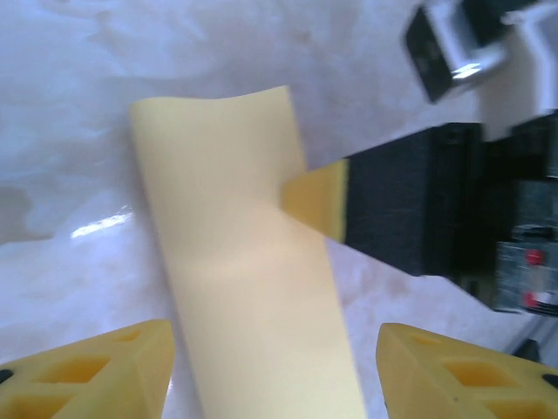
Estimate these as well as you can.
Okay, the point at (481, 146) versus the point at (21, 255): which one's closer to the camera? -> The point at (481, 146).
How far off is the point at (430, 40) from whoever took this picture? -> 5.5 inches.
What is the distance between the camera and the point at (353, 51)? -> 10.7 inches.
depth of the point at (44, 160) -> 6.0 inches.
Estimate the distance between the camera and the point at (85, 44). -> 6.4 inches.
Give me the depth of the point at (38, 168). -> 6.0 inches.
